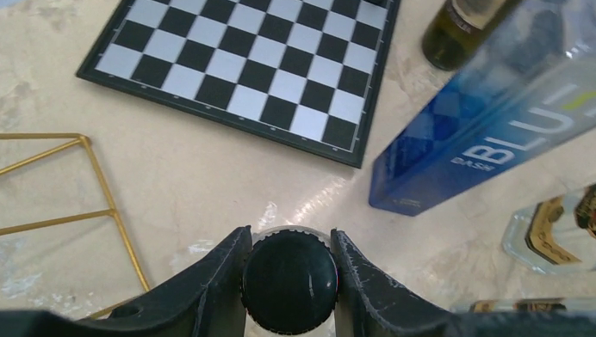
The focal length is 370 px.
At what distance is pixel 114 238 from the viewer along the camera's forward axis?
361mm

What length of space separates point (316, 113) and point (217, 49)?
135 millimetres

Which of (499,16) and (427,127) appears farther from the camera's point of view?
(499,16)

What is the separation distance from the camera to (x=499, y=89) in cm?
20.1

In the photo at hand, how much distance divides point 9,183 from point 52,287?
11.3 cm

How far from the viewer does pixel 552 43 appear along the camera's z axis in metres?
0.17

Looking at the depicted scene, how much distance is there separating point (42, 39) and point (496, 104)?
46.7 cm

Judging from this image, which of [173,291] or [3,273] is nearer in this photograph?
[173,291]

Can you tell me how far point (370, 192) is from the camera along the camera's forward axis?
0.41 metres

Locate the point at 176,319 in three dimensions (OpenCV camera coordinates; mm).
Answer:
(-21, 26, 64)

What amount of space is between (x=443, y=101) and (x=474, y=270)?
23.0 centimetres

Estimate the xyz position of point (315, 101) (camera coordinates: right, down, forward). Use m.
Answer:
(0.020, -0.076, 0.421)

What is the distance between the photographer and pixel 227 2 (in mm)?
450

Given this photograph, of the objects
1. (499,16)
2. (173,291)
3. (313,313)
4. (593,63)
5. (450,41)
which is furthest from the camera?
(450,41)

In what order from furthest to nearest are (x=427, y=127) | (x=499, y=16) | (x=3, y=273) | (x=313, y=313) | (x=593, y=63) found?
(x=499, y=16) → (x=3, y=273) → (x=427, y=127) → (x=593, y=63) → (x=313, y=313)

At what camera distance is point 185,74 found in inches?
16.14

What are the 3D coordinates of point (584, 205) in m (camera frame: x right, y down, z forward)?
(0.260, 0.033, 0.323)

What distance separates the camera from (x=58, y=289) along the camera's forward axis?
13.39 inches

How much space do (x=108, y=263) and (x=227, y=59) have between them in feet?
0.81

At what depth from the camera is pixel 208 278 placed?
0.305 ft

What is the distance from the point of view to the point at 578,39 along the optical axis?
156mm

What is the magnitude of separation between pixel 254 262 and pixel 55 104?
38.6 centimetres

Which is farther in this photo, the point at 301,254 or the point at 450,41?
the point at 450,41
